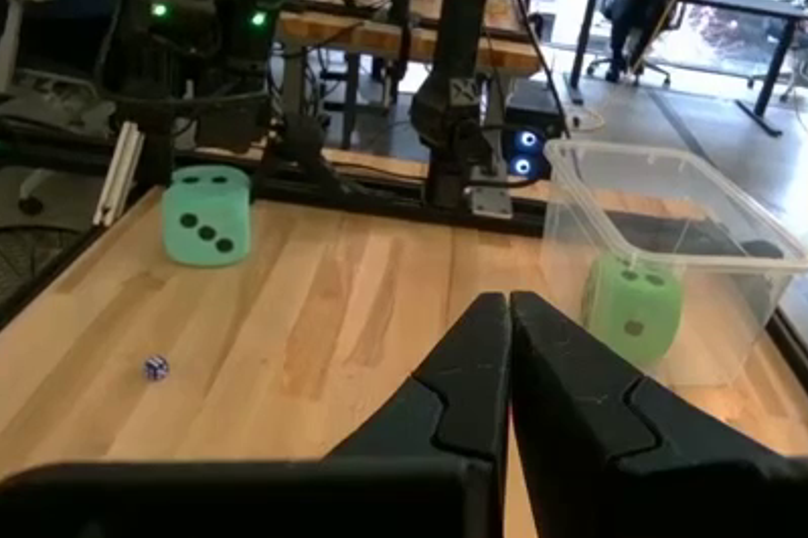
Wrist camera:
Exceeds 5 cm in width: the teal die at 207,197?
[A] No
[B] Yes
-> B
